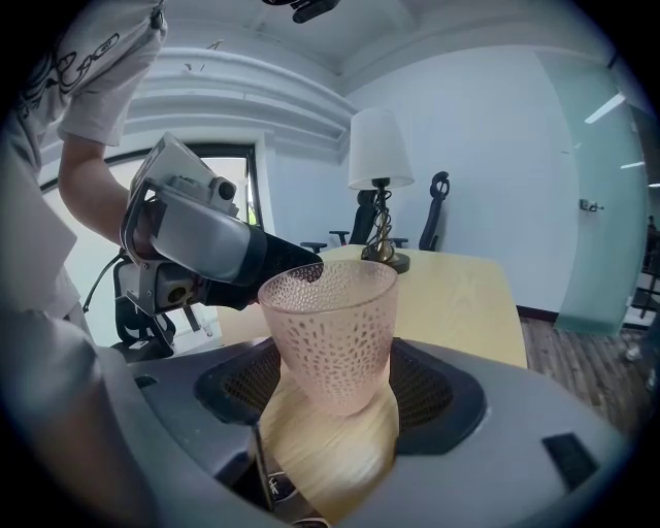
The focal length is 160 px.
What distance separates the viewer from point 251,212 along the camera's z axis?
5.191ft

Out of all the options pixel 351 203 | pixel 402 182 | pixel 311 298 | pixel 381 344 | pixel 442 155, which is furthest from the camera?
pixel 351 203

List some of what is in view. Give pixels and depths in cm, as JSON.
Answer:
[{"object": "pink dimpled plastic cup", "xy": [332, 330], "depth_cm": 5.9}]

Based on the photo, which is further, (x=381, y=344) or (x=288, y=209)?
(x=288, y=209)

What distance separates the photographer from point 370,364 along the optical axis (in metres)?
0.07

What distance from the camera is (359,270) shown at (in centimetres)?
10.4

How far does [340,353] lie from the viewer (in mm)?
62

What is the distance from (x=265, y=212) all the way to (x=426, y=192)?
1.50 m

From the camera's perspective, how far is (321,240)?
1.75 m

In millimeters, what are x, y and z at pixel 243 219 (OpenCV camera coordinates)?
(-982, -489, 1586)

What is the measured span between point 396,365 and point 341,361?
0.128ft

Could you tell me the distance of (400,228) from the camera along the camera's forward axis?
146.6 cm

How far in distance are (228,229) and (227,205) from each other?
0.377 ft

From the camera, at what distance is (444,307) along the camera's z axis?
0.660 ft

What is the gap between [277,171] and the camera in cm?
130.2

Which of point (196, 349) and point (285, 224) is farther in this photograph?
point (285, 224)

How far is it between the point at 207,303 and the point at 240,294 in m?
0.04

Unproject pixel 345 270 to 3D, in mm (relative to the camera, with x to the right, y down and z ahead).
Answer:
(10, 6, 108)
